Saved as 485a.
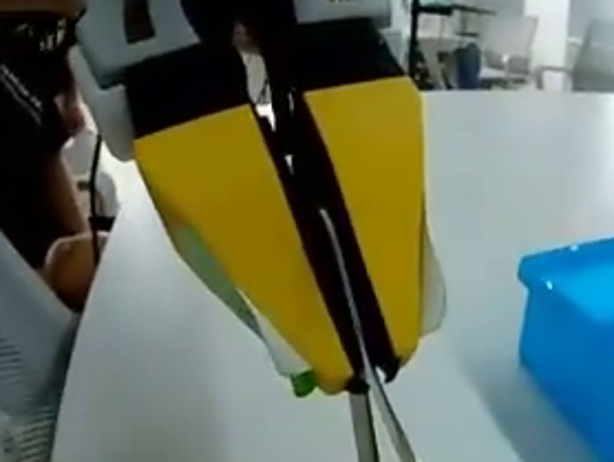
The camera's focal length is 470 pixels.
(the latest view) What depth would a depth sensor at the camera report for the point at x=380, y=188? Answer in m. 0.073 m.
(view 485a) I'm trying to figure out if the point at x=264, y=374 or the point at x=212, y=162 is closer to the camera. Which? The point at x=212, y=162.
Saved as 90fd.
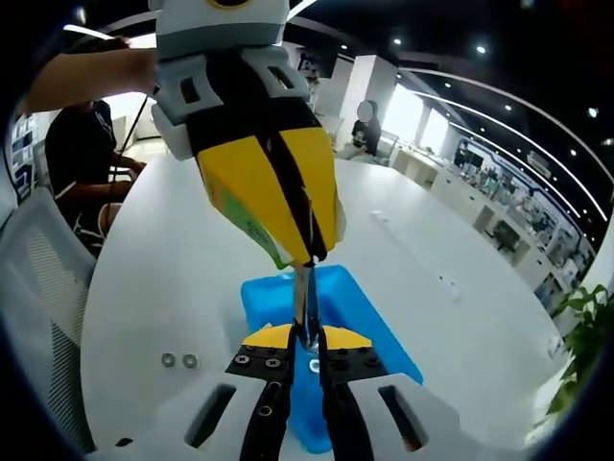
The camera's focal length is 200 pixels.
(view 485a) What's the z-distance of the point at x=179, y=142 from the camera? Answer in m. 0.078 m.
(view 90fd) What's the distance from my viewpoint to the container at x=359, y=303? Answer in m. 0.208 m.
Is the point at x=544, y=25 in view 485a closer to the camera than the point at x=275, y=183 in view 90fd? No.
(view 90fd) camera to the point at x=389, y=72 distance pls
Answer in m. 2.965 m.
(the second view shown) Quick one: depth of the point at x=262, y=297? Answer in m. 0.201 m.
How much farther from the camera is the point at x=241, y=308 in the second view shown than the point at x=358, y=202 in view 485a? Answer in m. 0.145 m.
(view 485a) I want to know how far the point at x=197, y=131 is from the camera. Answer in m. 0.079 m.
